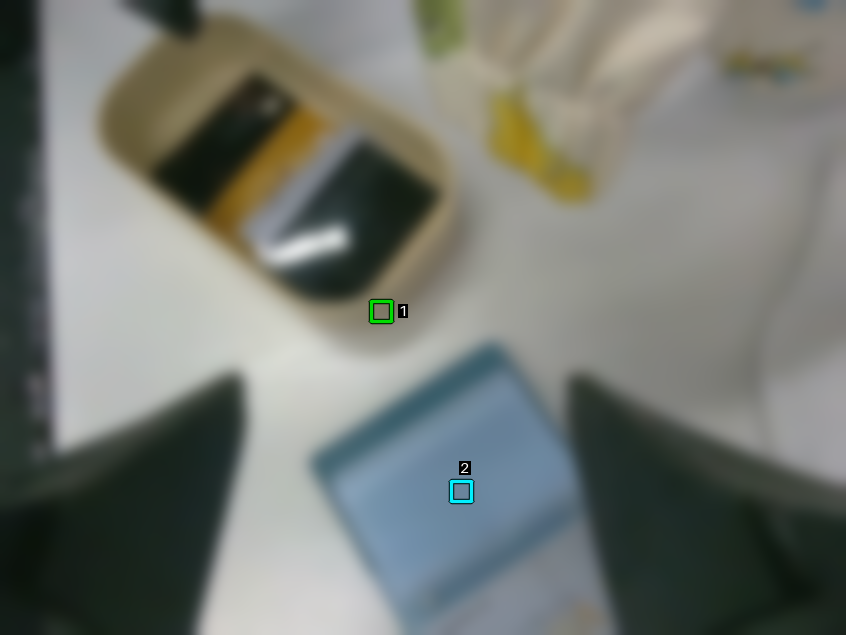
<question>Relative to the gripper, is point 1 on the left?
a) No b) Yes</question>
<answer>b</answer>
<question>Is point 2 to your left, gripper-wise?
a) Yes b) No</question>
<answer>b</answer>
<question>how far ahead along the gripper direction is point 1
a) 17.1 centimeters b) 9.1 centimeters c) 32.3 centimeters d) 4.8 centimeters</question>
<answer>b</answer>
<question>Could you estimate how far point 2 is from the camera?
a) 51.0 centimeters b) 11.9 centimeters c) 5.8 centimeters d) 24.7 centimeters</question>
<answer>d</answer>
